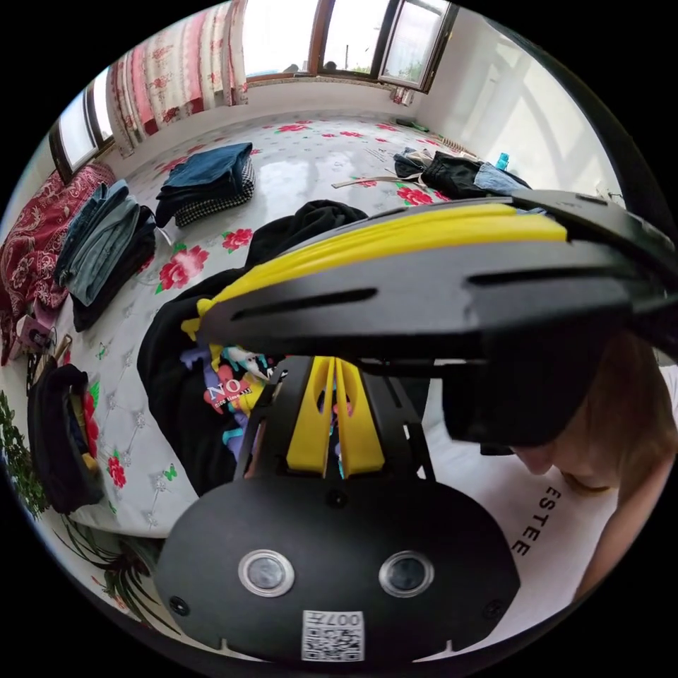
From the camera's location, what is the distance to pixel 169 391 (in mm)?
307

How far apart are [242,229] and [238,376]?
49.0 cm

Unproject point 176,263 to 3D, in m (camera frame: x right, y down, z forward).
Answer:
(-0.549, -0.273, 0.486)

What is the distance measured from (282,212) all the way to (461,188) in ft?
2.743

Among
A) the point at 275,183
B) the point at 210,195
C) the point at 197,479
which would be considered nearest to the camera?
the point at 197,479

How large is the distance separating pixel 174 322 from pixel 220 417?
0.214m

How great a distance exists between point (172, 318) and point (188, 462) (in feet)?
1.028

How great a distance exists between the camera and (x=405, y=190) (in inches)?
27.64

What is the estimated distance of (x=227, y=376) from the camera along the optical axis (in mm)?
372

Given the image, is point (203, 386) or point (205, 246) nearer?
point (203, 386)

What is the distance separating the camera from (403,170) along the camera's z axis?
29.64 inches

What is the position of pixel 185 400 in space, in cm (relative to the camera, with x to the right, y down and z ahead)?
(-31.9, 11.2, 32.0)

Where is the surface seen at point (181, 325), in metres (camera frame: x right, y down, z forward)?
(-0.328, -0.041, 0.324)

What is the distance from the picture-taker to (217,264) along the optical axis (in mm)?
493

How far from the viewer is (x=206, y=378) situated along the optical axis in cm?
35.4

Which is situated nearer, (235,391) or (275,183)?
(235,391)

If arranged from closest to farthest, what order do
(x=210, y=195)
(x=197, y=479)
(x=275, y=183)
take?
(x=197, y=479)
(x=210, y=195)
(x=275, y=183)

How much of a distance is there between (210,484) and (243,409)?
19.5 cm

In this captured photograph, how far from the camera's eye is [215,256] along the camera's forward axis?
1.643 ft

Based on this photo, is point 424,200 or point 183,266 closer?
point 183,266

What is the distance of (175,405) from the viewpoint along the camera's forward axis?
12.32 inches

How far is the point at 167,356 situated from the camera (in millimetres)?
321

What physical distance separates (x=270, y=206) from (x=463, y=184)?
0.905 meters
